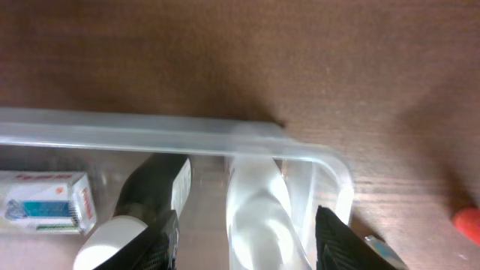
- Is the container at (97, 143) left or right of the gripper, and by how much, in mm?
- left 64 millimetres
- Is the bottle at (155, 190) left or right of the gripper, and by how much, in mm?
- left 49 millimetres
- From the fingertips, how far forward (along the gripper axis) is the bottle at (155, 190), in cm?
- about 4.6 centimetres
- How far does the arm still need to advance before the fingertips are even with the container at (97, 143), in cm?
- about 2.7 centimetres
